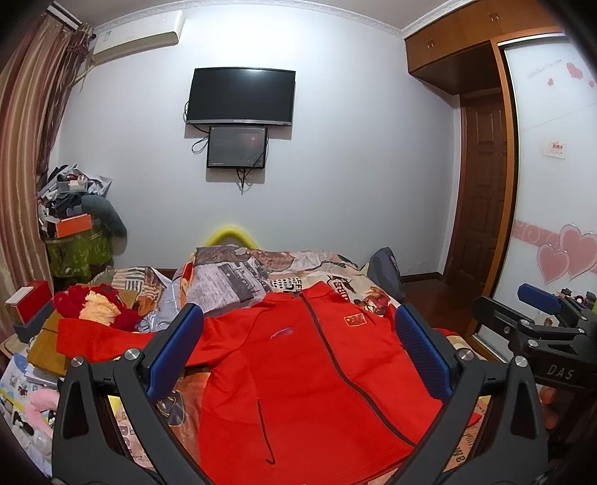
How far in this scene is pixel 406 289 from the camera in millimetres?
1910

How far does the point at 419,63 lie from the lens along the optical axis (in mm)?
1344

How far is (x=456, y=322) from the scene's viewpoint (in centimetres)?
136.2

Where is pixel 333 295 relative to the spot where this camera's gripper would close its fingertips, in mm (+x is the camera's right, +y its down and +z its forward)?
(112, 148, 600)

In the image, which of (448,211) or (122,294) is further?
(448,211)

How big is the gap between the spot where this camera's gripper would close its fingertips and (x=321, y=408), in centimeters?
30.8

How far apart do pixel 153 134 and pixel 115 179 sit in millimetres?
451

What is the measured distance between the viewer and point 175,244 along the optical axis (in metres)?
1.51

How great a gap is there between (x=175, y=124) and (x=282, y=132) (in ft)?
2.55

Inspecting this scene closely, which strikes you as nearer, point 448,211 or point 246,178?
point 246,178

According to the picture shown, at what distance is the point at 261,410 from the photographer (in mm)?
310

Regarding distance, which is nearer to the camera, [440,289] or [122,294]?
[122,294]

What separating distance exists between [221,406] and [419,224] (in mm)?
2105

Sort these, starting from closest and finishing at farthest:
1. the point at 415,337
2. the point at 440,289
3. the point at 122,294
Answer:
the point at 415,337 → the point at 122,294 → the point at 440,289

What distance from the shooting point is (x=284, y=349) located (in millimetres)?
496

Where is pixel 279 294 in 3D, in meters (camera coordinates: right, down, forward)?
(-0.066, 0.182, 0.751)

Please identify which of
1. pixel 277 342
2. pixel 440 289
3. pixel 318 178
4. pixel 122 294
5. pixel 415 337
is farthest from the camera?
pixel 440 289

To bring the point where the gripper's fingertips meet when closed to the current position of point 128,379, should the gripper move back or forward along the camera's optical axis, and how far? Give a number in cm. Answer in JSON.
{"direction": "back", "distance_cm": 7.9}

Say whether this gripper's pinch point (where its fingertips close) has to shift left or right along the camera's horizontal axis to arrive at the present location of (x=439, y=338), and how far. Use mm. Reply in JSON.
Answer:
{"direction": "right", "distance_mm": 61}

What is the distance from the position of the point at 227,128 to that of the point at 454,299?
2.31 m

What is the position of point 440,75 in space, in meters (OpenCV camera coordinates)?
(1.265, -1.471, 1.362)

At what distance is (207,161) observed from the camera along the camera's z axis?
1.36 m

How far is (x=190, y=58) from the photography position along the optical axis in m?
1.15

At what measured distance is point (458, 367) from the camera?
0.06 metres

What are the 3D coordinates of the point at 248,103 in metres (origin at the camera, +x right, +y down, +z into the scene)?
(-0.341, -0.909, 1.314)

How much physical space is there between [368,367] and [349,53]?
2053mm

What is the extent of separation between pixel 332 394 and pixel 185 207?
4.937ft
